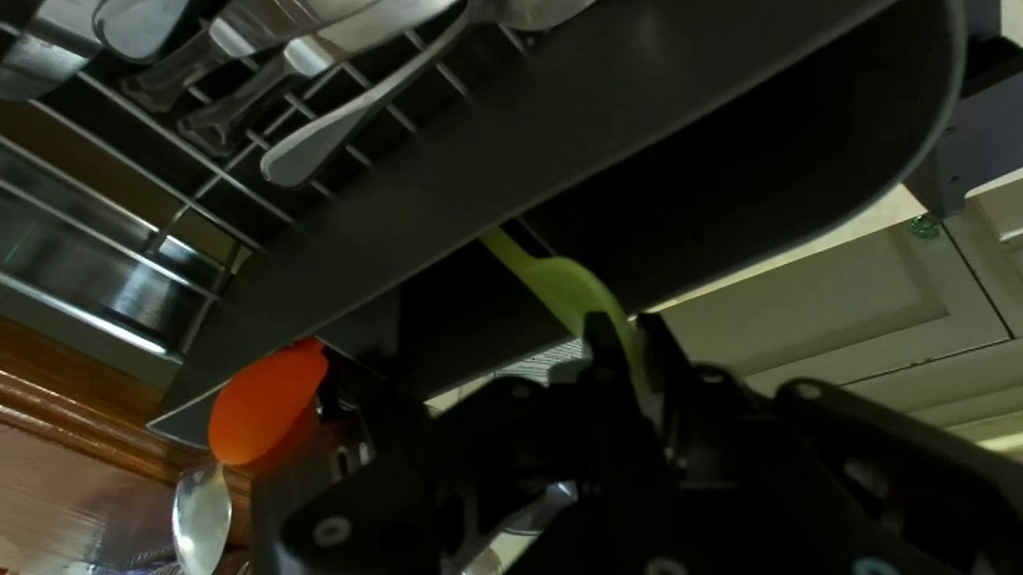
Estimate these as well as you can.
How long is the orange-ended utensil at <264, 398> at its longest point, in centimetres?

roughly 4.9 cm

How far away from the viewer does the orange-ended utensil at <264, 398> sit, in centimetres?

roughly 18.4 cm

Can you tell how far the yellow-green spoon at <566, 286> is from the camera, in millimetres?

roughly 174 mm

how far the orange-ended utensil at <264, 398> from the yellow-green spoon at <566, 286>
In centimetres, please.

roughly 10.1 cm

